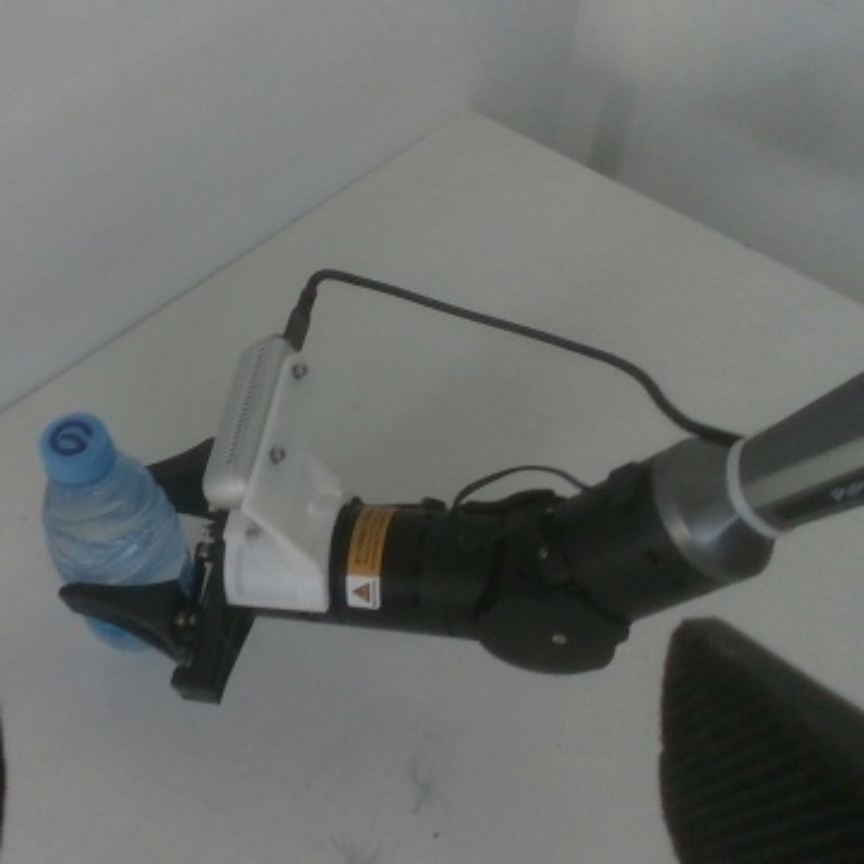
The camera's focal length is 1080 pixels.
Can you tell me the distance from the gripper's fingers to the bottle at x=109, y=514?
Answer: Around 384 millimetres to the bottle at x=109, y=514.
